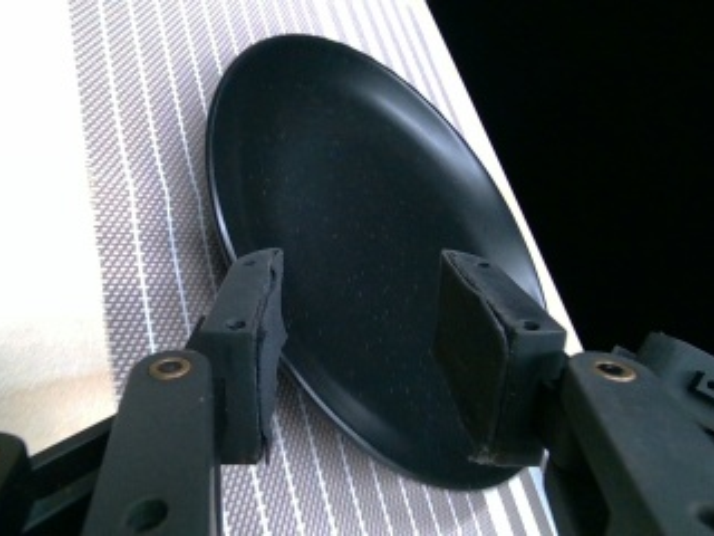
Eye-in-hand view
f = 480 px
By my estimate, point 168,242 is 16.5 cm from the camera.
By my estimate, point 215,199 is 16.6 cm from the camera.
By my estimate, point 65,434 is 11.9 cm from the camera.
